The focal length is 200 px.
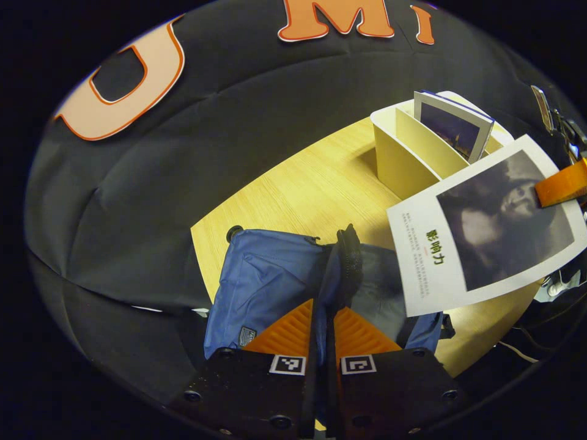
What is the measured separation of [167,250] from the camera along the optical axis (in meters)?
0.558

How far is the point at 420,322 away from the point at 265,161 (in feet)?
1.990

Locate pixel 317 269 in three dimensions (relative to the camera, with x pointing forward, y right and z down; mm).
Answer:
(325, 40, 98)

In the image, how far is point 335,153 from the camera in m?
0.574

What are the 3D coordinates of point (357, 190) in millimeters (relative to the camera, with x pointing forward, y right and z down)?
(481, 164, -86)

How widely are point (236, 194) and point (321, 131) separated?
1.192 feet

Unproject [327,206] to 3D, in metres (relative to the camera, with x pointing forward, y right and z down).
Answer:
(0.489, 0.086, -0.040)

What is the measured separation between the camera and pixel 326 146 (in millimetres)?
601

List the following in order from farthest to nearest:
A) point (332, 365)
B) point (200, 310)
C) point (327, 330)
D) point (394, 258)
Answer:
point (200, 310), point (394, 258), point (327, 330), point (332, 365)

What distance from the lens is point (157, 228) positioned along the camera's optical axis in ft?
1.664

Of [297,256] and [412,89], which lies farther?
[412,89]

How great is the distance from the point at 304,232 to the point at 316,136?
0.372 meters

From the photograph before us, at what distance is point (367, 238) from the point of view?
40.7 centimetres

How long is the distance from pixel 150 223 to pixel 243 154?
1.207 feet

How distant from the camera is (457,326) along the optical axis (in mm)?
236

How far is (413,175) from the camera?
31.5cm

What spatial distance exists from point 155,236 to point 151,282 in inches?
7.09

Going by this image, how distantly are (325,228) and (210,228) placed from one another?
368 millimetres

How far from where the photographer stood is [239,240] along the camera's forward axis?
1.188 ft

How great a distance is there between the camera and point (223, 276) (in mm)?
345

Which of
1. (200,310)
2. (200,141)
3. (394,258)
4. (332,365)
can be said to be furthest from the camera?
(200,310)

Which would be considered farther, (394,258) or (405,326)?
(394,258)

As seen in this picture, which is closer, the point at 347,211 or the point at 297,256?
the point at 297,256
